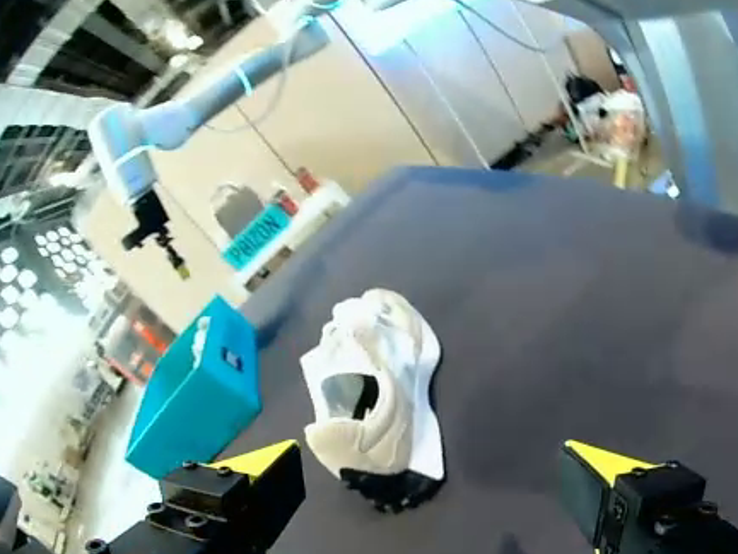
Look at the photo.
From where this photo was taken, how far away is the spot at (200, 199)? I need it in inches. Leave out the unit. 91.0
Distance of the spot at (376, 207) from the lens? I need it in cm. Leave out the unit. 97.9
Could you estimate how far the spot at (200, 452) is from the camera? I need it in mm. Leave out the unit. 569
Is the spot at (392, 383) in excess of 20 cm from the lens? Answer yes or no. Yes
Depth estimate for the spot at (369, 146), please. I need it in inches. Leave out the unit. 89.5
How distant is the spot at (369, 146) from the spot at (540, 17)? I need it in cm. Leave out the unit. 177.3
